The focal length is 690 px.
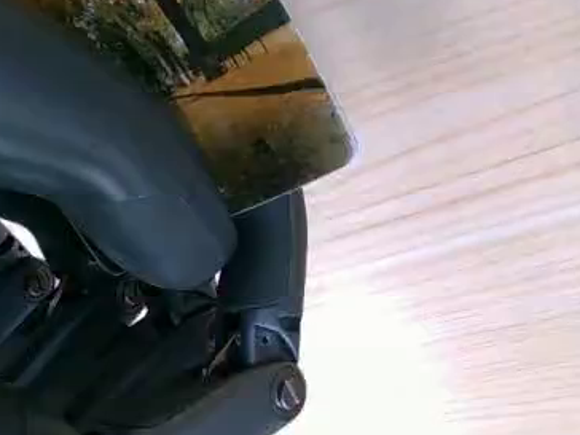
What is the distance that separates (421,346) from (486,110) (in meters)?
0.11

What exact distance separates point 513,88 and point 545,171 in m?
0.03

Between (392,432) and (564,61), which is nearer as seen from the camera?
(564,61)

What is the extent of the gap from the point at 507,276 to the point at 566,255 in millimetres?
16

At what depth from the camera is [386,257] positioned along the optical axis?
0.621 feet

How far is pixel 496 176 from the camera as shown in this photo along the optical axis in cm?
16.3

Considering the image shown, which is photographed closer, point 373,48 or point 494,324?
point 373,48

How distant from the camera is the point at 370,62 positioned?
0.14 meters

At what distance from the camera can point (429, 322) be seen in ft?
0.71

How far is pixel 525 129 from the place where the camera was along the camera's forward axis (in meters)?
0.15

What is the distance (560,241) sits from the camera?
0.18 metres

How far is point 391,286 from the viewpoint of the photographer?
201 mm

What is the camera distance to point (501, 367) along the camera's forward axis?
241mm

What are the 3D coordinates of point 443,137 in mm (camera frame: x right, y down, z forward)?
(33, -17, 153)

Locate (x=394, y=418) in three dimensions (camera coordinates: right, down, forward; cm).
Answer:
(4.2, 8.2, 28.0)

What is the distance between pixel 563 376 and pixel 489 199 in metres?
0.11

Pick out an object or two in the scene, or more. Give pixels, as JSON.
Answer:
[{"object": "card", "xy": [203, 39]}]

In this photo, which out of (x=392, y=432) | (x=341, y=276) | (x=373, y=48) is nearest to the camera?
(x=373, y=48)
